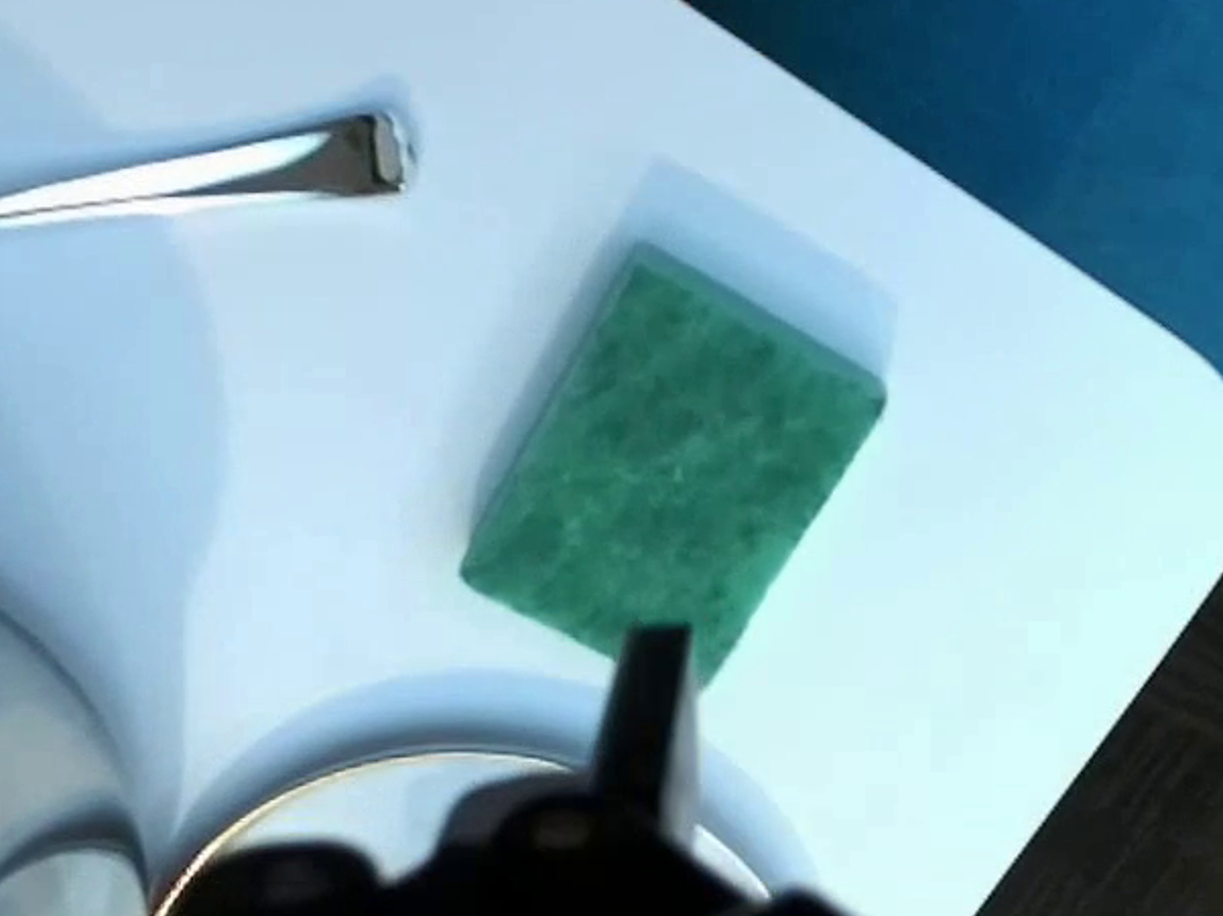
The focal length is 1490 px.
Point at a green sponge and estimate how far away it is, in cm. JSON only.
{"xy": [705, 419], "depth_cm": 30.4}
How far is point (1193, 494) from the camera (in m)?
0.348
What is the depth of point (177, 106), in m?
0.299
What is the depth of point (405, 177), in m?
0.305
